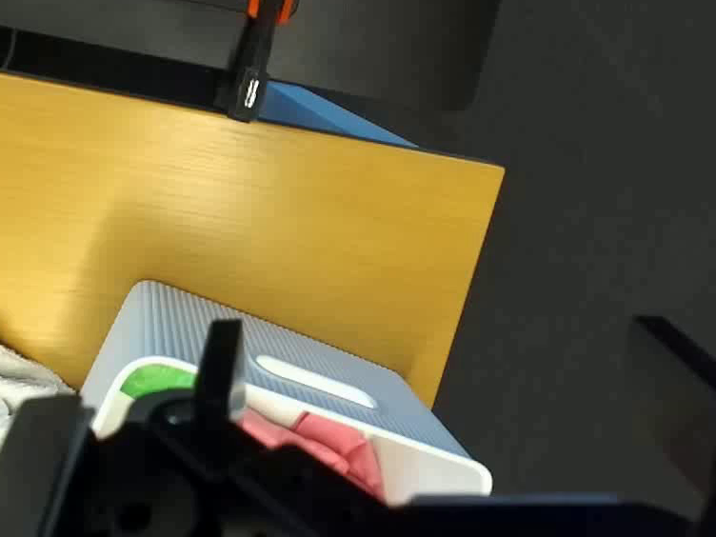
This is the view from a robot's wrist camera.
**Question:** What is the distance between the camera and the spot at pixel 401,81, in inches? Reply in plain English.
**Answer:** The distance from the camera to the spot at pixel 401,81 is 21.2 inches.

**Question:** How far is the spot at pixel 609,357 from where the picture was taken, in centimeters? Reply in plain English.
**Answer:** Looking through the camera, the spot at pixel 609,357 is about 164.9 centimeters away.

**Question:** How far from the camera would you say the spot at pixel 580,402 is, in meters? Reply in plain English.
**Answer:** In this image, the depth of the spot at pixel 580,402 is roughly 1.670 meters.

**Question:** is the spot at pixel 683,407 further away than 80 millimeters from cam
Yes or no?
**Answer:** Yes

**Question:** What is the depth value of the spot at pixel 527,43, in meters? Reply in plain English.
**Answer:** Looking through the camera, the spot at pixel 527,43 is about 1.350 meters away.

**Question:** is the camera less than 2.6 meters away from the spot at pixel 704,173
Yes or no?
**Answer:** Yes

